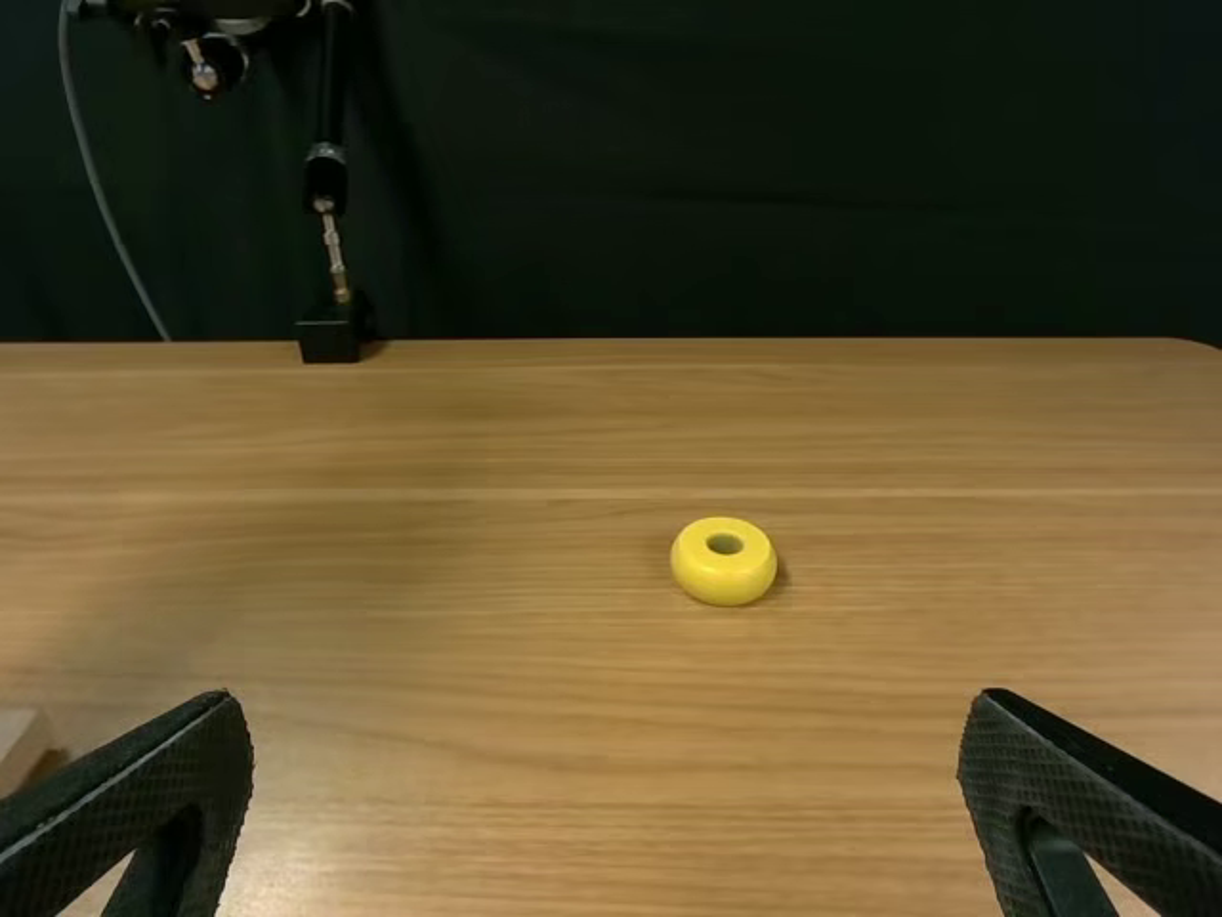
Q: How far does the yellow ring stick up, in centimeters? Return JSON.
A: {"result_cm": 2.2}
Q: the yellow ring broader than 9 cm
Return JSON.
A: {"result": false}
